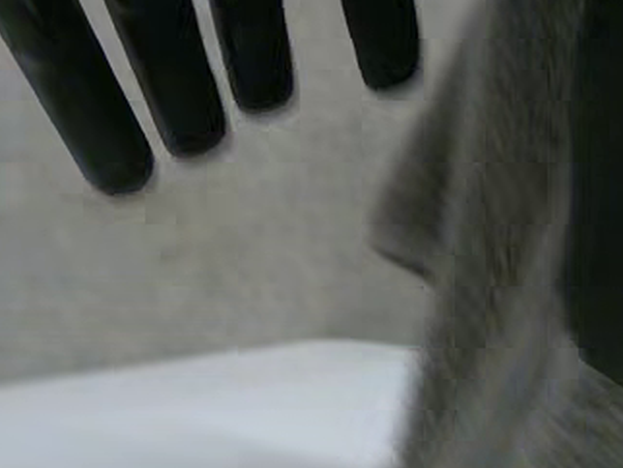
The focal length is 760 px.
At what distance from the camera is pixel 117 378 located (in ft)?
2.216

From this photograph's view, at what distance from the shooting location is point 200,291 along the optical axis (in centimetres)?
80.6

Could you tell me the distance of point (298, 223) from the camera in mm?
918

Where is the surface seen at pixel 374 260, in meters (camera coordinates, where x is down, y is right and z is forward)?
(0.036, 0.086, 1.023)

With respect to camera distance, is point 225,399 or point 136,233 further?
point 136,233

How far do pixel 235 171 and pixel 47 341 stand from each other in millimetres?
274

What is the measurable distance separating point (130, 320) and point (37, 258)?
112 mm

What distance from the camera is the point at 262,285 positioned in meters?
0.872

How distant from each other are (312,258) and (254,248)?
0.319 ft

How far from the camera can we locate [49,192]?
0.684m

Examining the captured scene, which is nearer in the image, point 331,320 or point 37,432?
point 37,432

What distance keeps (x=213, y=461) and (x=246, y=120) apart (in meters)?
0.509

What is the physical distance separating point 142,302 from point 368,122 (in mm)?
415

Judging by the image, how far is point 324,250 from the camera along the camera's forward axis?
95.0 centimetres

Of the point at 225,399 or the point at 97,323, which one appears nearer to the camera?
the point at 225,399

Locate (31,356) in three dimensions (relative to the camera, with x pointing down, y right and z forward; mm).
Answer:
(107, -242, 671)

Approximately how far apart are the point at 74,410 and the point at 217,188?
1.110 feet

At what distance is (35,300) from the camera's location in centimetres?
67.4

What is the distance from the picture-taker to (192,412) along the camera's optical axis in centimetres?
53.3

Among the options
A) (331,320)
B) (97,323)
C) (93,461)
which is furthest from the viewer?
(331,320)

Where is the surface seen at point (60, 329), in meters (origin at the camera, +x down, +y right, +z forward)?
(0.086, -0.223, 0.692)

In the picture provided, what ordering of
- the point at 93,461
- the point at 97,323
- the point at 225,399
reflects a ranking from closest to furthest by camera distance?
1. the point at 93,461
2. the point at 225,399
3. the point at 97,323

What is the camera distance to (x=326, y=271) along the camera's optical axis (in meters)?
0.954
